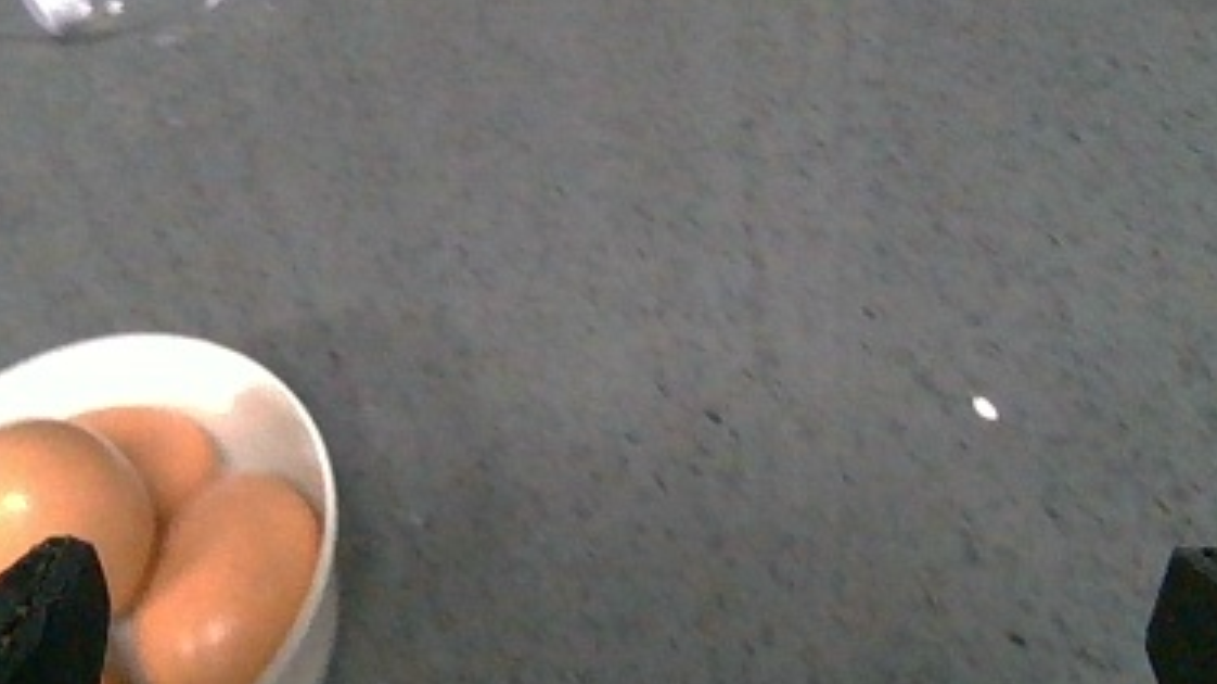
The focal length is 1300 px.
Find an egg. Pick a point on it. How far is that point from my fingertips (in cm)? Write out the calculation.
Where the fingertips would meet: at (599, 580), depth ≈ 10.0 cm
Egg: at (239, 565), depth ≈ 27.5 cm
Forward = object depth - fingertip depth = 27.5 - 10.0 = 17.5 cm
Right of the fingertips ≈ -6.3 cm
Down from the fingertips ≈ 3.6 cm
Straight-line distance = √(forward² + right² + down²) = √(17.5² + (-6.3)² + 3.6²) = 18.9 cm
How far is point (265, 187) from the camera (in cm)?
41.8
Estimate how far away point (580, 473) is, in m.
0.325
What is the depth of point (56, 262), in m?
0.411
